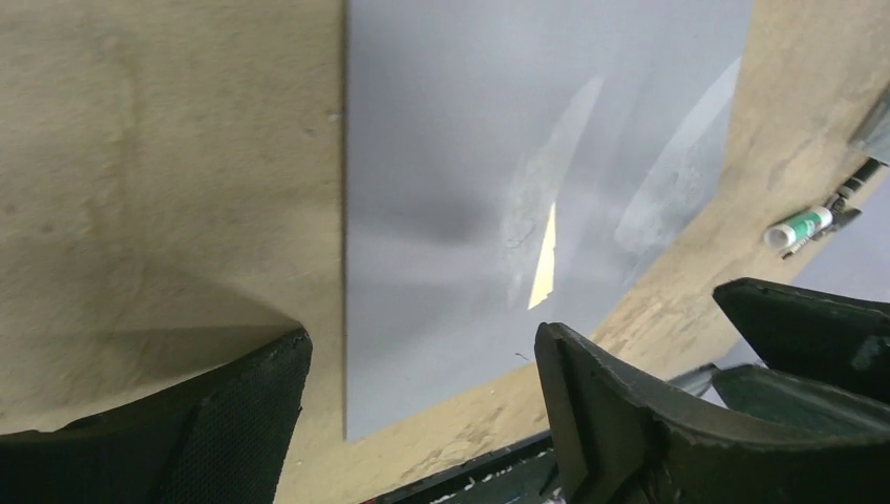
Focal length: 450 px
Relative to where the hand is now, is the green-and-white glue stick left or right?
Right.
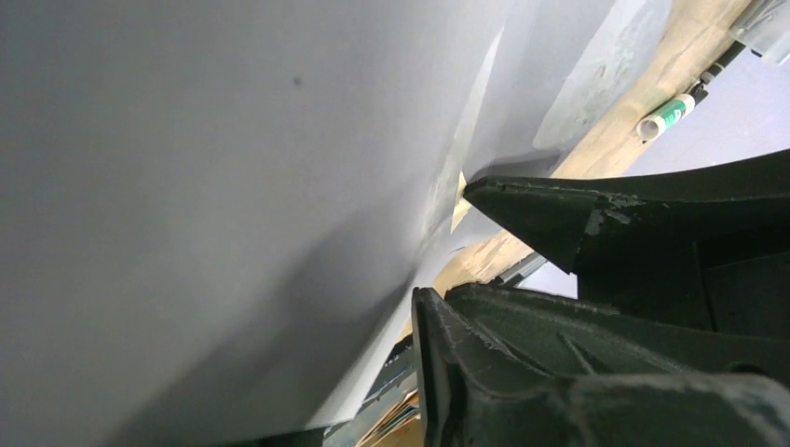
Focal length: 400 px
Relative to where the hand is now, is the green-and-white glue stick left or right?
Right.
